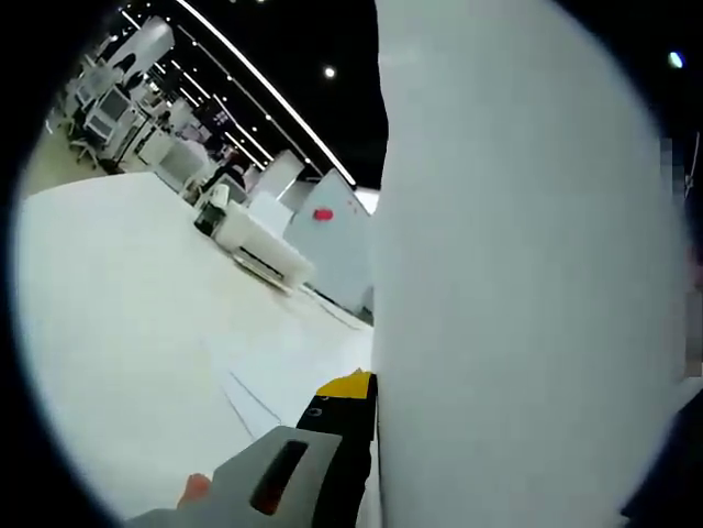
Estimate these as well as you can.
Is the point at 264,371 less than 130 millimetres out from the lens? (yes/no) no
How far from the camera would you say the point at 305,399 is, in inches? 11.7 inches
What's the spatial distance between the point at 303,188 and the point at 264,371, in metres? 5.366 metres
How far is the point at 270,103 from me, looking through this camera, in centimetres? 368.7 centimetres
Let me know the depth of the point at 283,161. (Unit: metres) 4.775 metres
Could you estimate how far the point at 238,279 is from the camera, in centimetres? 55.6 centimetres
